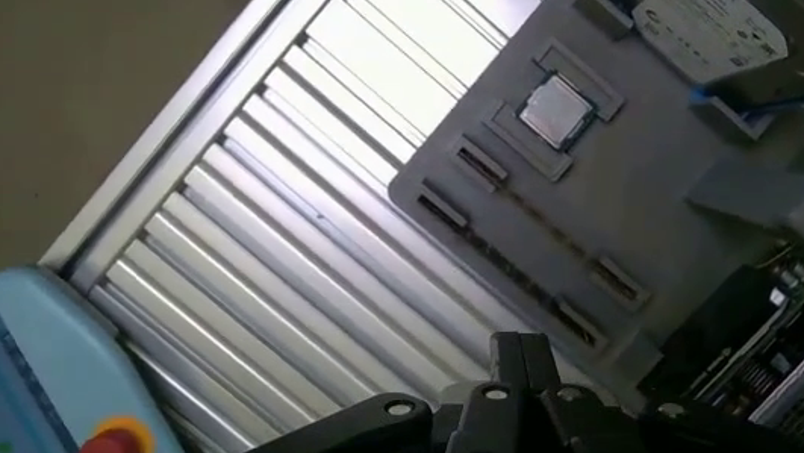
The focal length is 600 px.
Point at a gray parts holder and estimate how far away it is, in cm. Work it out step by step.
Location: (554, 181)
Opposite edges: (500, 297), (689, 87)
Size in pixels = sqrt((689 - 500)**2 + (297 - 87)**2) = 283 px
True size ~ 17.1 cm
Depth = focal length * true size / size in pixels = 600 * 17.1 / 283 = 36.3 cm
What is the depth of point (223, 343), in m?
0.380
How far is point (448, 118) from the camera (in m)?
0.359
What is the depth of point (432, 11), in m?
0.361
